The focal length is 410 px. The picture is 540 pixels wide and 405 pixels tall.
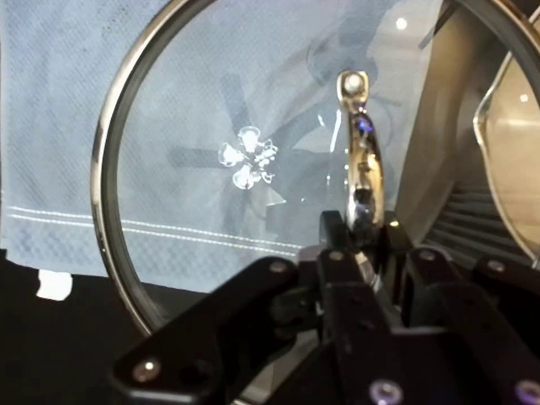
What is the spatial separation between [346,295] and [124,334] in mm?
405

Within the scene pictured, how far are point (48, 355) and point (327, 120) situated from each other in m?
0.393

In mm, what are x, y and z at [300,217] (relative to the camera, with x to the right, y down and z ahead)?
(29, 15, 399)

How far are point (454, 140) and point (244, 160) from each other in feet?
0.647

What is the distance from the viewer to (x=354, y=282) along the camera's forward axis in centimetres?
11.1

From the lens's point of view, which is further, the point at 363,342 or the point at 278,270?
the point at 278,270

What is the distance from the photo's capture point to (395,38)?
368 millimetres

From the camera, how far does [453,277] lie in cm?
11.3

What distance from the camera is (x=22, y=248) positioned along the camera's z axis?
0.444 meters

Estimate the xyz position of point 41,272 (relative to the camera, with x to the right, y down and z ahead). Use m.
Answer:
(-0.242, 0.075, 0.449)

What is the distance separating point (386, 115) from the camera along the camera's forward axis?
1.245 feet

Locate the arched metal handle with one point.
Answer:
(364, 168)

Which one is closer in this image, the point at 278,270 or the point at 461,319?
the point at 461,319

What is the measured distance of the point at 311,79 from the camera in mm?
382

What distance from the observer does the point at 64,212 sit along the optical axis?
420 mm

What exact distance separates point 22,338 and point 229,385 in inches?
18.38

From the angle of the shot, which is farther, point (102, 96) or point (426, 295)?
point (102, 96)

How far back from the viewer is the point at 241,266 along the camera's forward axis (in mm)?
412
